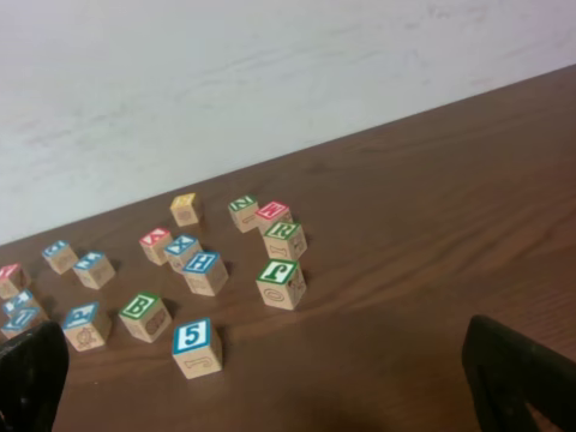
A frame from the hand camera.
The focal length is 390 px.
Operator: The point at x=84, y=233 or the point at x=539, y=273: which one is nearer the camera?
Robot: the point at x=539, y=273
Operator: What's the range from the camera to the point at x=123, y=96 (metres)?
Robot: around 0.536 m
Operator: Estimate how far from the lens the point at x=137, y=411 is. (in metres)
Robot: around 0.286 m
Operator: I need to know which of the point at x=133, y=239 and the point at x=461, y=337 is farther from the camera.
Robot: the point at x=133, y=239
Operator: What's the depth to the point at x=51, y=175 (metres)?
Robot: around 0.573 m
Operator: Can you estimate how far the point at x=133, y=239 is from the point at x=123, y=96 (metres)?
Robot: around 0.205 m
